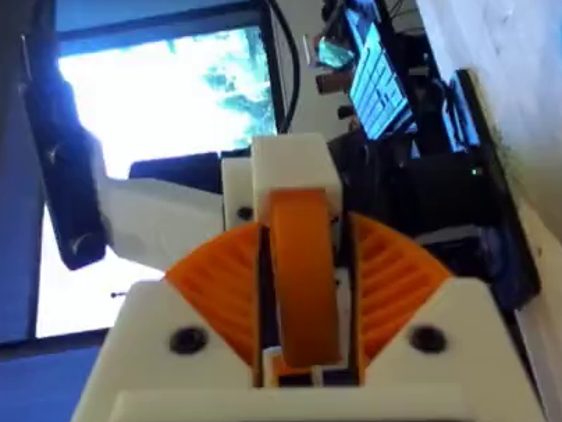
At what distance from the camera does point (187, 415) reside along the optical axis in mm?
91

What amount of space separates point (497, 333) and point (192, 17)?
10.016 ft

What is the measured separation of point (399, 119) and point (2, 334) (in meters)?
2.417

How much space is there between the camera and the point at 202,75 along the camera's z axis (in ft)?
9.448

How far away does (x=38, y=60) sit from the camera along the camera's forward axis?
29.2 cm

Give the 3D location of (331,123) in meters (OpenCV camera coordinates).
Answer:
(0.263, -0.454, 2.611)

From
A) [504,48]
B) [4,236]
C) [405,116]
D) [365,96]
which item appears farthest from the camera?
[4,236]

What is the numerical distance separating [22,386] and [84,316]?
0.396 meters

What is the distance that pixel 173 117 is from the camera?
2.857 m

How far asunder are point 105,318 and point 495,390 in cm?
262.4

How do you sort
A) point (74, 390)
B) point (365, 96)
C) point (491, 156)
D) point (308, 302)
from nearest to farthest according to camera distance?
point (308, 302) < point (491, 156) < point (365, 96) < point (74, 390)

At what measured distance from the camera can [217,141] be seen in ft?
9.240

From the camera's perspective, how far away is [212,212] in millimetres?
295

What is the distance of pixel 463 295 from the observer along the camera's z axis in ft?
0.429

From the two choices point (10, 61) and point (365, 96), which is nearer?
point (365, 96)

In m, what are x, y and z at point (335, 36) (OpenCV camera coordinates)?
(0.100, -0.317, 0.914)

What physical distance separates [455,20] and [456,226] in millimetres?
183

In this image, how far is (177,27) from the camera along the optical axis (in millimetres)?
2894

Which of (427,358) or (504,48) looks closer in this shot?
(427,358)

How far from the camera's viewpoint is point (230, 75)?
2866mm

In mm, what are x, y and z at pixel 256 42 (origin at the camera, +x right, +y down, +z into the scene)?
(-138, -963, 2886)

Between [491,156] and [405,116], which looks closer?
[491,156]

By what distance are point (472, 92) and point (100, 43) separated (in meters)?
2.905
